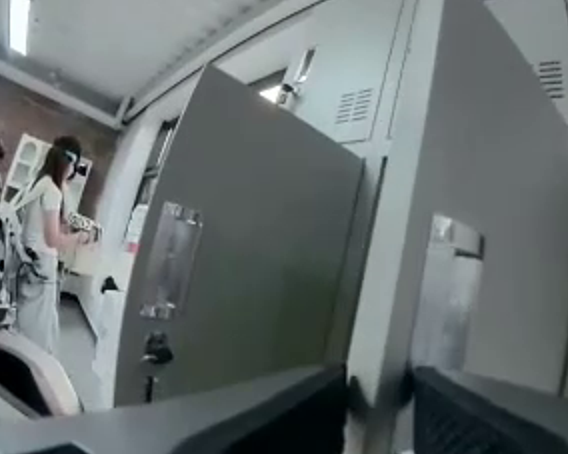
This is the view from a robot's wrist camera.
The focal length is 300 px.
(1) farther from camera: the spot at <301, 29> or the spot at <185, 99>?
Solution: spot at <185, 99>
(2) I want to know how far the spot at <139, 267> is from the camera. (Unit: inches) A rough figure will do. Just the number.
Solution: 11
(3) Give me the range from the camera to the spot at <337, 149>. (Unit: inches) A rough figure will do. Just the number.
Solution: 16
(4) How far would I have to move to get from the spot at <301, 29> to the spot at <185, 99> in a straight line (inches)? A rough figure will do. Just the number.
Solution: 72
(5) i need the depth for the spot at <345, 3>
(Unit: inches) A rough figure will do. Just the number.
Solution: 24
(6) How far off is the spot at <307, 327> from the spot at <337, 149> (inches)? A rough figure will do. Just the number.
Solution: 9
